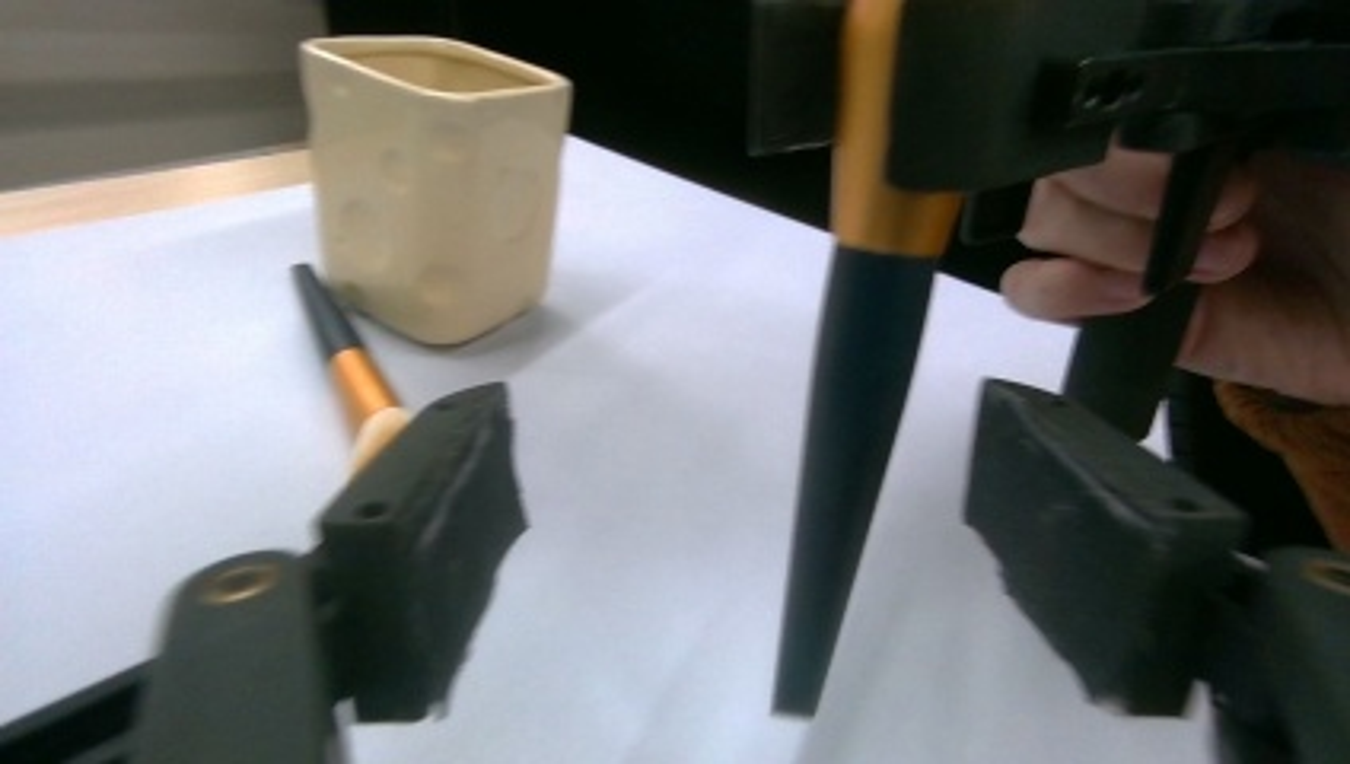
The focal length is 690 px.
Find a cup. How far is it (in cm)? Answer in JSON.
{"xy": [437, 116], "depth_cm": 23.9}
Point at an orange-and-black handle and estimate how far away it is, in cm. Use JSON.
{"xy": [893, 224], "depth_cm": 9.3}
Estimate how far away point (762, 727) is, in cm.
18.6
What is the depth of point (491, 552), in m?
0.09
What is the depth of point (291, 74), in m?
1.42
